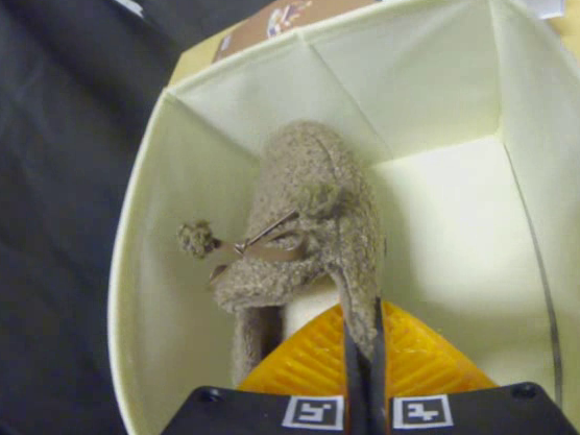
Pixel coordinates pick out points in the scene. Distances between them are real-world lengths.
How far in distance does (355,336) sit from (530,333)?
5.88 inches

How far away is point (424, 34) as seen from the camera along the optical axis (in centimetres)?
13.5

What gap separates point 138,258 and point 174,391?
0.257ft

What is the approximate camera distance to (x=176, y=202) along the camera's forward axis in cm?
18.8

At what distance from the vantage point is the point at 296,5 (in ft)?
1.17

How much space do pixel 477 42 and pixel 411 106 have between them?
0.07 meters

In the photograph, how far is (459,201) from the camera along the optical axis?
226 millimetres

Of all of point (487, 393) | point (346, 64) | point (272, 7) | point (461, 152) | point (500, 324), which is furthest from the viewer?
point (272, 7)

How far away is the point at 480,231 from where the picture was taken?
21.3 centimetres

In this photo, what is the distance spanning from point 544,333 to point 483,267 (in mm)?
71

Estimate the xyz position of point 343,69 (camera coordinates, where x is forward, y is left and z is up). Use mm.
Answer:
(167, -26, 91)

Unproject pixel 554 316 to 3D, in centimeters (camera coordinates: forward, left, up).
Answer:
(16.6, -16.4, -8.3)

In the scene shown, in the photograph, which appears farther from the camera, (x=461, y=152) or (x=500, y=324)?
(x=461, y=152)

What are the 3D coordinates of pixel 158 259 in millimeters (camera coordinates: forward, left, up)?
(168, 69, -26)

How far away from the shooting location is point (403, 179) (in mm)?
255

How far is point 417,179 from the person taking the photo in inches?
9.77

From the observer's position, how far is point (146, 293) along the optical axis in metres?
0.16

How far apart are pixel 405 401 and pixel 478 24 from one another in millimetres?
178

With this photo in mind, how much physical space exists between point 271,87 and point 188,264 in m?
0.12

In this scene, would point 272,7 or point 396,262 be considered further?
point 272,7

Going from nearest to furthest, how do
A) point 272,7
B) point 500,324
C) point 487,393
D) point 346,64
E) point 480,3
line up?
point 487,393 < point 480,3 < point 346,64 < point 500,324 < point 272,7

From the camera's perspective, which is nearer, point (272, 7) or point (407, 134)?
point (407, 134)

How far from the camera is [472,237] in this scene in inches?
8.48
